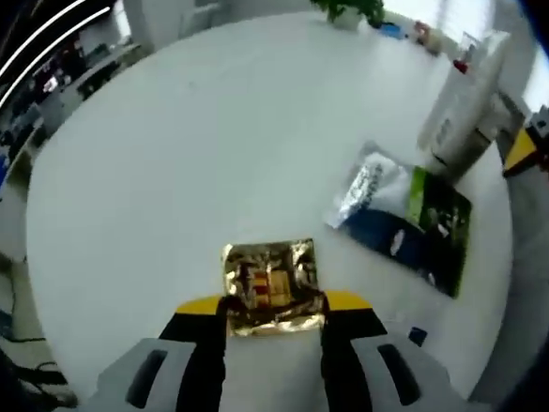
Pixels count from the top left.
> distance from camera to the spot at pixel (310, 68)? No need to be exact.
The depth is 30 centimetres.
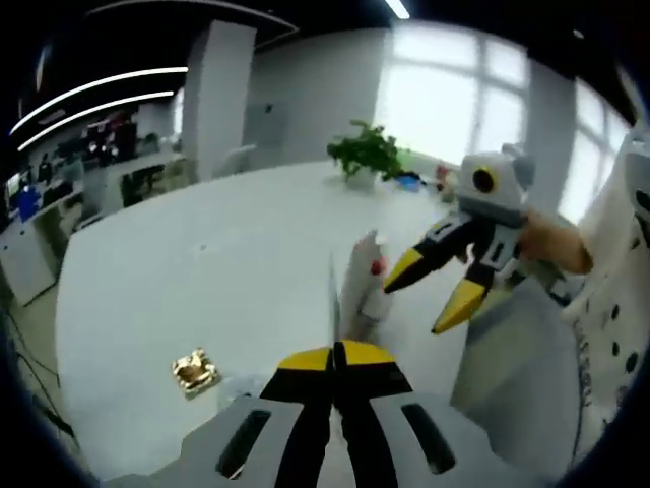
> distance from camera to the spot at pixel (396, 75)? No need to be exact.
The depth is 185 centimetres.
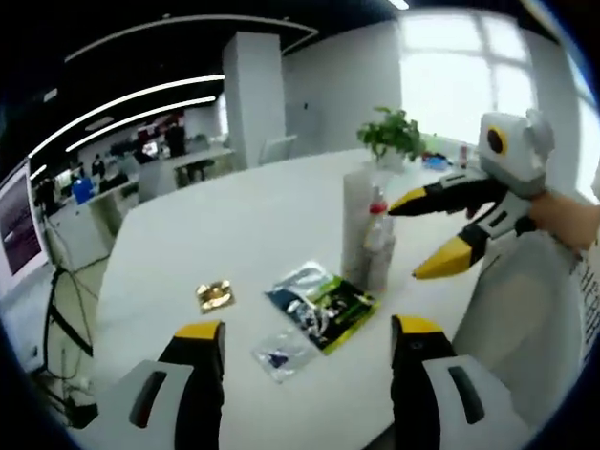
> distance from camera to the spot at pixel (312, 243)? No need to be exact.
The depth is 45 centimetres.
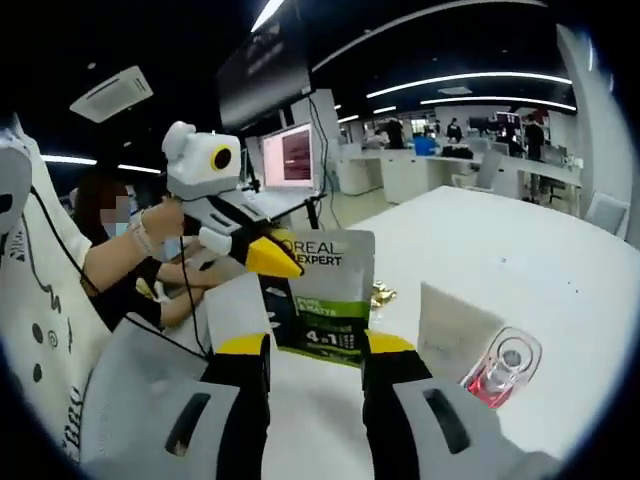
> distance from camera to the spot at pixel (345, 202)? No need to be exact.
The depth is 348 centimetres.
